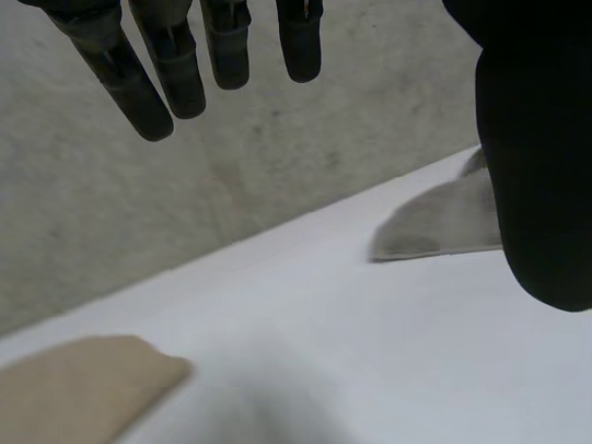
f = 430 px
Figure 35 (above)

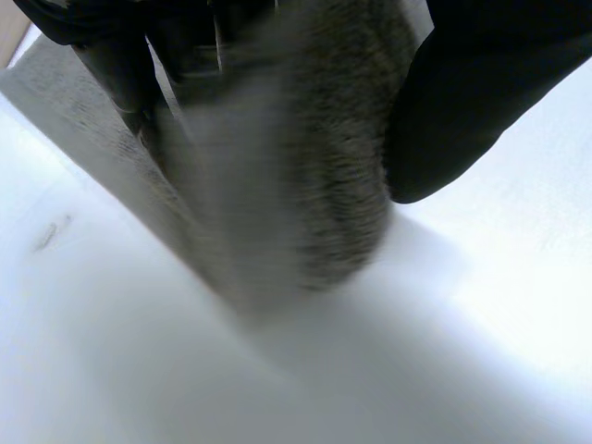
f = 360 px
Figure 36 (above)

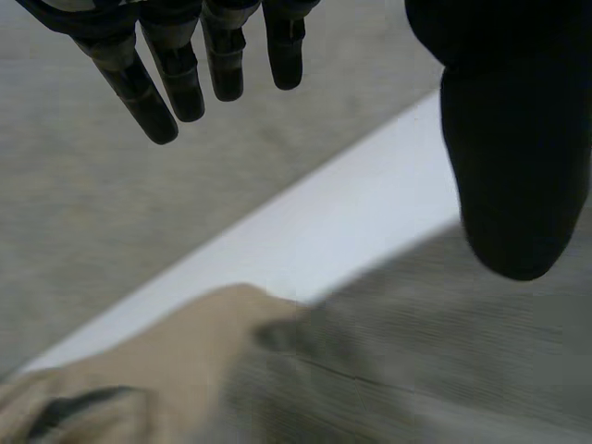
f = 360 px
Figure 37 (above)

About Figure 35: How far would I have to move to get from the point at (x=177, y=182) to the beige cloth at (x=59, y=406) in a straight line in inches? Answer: ~15.3 in
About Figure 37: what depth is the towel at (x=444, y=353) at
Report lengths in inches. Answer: ~9.3 in
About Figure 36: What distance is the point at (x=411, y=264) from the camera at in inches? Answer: ~6.9 in
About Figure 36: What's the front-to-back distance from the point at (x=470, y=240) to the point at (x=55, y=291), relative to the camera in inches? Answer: ~1.9 in
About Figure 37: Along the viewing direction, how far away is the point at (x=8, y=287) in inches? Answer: ~21.1 in
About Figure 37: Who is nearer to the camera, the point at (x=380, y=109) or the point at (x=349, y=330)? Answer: the point at (x=349, y=330)
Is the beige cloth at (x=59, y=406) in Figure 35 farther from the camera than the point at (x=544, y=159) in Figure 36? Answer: yes
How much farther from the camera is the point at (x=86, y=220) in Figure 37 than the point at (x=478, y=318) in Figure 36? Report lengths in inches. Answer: 15.6 in
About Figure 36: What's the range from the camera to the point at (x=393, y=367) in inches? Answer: ~6.5 in
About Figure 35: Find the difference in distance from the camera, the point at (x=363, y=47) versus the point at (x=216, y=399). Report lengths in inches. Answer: ~19.4 in
